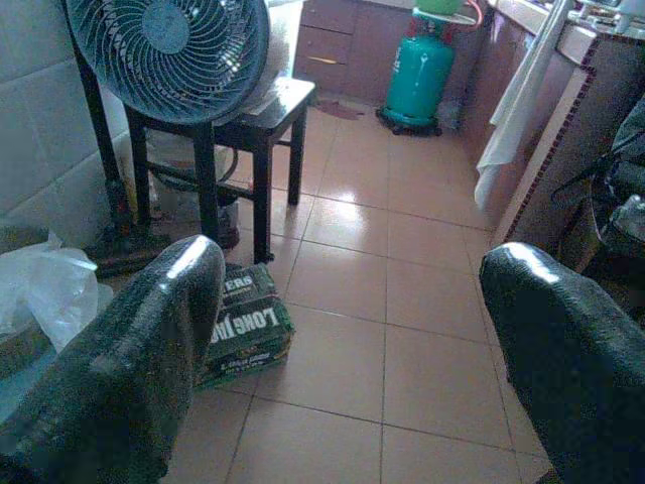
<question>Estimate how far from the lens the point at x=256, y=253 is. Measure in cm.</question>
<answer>109.1 centimetres</answer>
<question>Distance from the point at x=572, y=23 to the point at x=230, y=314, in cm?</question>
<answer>111.0 centimetres</answer>
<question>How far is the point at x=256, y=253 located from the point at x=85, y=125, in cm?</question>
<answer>49.6 centimetres</answer>
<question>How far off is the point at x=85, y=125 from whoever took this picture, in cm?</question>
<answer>92.4 centimetres</answer>
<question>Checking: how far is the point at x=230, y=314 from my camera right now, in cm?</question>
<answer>81.1 centimetres</answer>
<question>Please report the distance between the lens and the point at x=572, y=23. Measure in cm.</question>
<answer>105.4 centimetres</answer>
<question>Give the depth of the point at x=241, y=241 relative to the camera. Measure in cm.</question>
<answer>119.7 centimetres</answer>
